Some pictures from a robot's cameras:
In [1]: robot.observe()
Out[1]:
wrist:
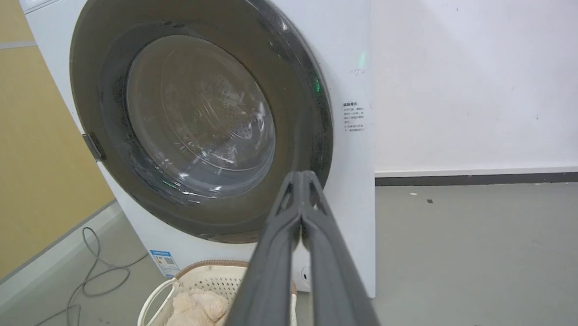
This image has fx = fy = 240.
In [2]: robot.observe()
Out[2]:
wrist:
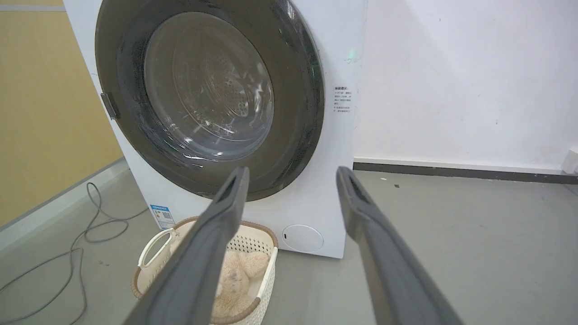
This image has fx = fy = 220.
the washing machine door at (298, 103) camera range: 399 millimeters
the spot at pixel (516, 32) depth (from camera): 680 millimeters
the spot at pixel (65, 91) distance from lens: 909 millimeters
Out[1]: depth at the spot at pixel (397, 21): 735 millimeters
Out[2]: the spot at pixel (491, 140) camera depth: 863 millimeters
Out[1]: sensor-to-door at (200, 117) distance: 507 millimeters
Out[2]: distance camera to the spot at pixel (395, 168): 1010 millimeters
